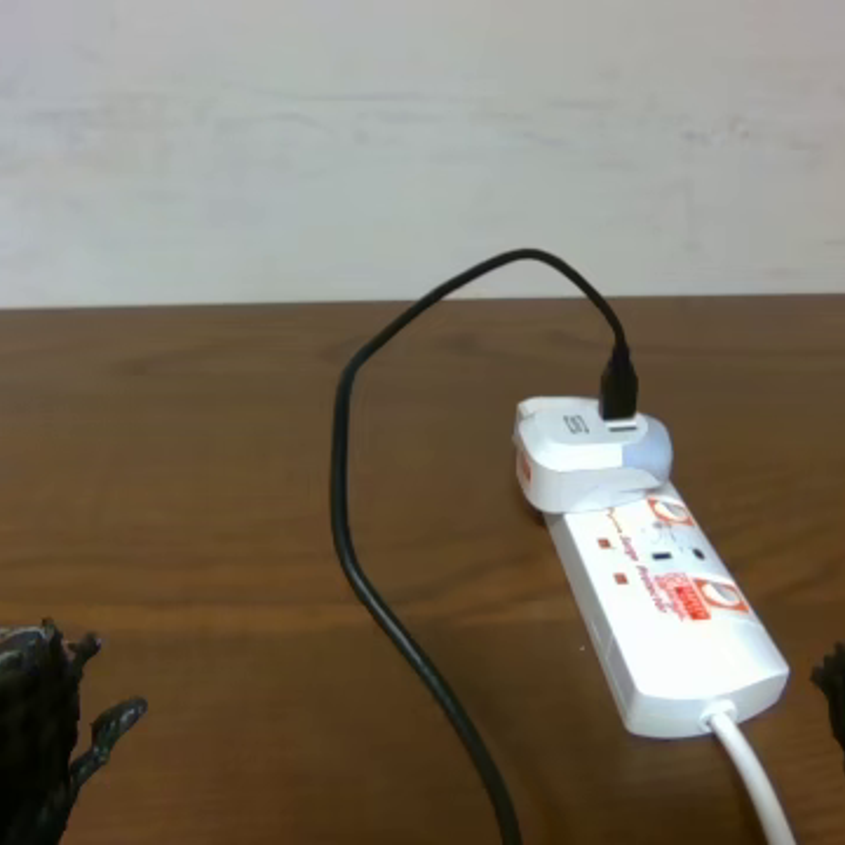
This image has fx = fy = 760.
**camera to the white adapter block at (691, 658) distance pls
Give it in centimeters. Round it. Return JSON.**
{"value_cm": 27}

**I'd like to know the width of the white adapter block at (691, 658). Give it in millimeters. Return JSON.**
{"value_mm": 60}

